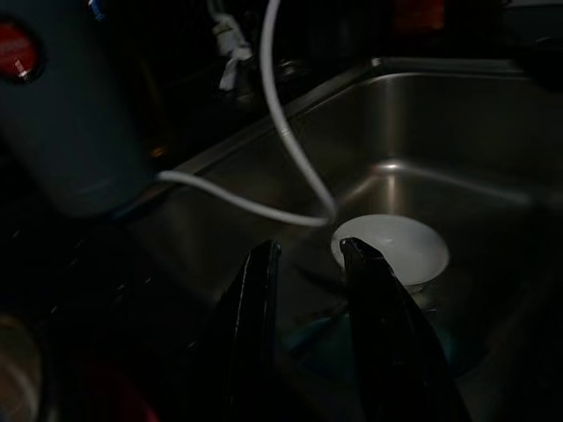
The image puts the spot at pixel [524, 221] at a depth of 50 centimetres.
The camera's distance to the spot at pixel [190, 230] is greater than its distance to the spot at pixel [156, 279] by 14 centimetres.
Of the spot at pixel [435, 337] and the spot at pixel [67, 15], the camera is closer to the spot at pixel [435, 337].
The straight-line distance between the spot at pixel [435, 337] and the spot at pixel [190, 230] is 38 centimetres.
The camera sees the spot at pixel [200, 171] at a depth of 42 centimetres.
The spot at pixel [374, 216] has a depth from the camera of 53 centimetres.
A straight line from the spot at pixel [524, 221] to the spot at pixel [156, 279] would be 50 centimetres long.
